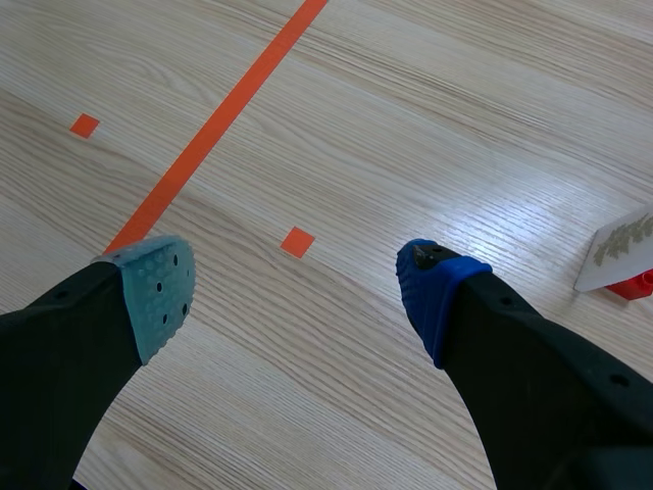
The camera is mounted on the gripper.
[request] How far away from the viewer does the surface at (x=145, y=86) sit, in centimeters? Roughly is fine. Just the number.
[reply] 36
[request] Not the pixel distance, the real one: how far is the surface at (x=526, y=198) from the surface at (x=502, y=129), in centimeters? Roughly is fine. Just the number.
[reply] 7
[request] Which is closest to the camera between the surface at (x=260, y=140) and the surface at (x=289, y=347)?
[reply] surface at (x=289, y=347)
[request] Let me know the depth of the surface at (x=502, y=129). [centimeters] Roughly is fine. Just the number.
[reply] 34
[request] I need to know if the surface at (x=14, y=238) is closer than 53 centimeters to the camera.
[reply] yep
[request] what is distance of the surface at (x=119, y=401) to the camera
[centimeters] Roughly is fine. Just the number.
[reply] 27
[request] Depth estimate for the surface at (x=526, y=198), please. [centimeters] Roughly is fine. Just the number.
[reply] 32
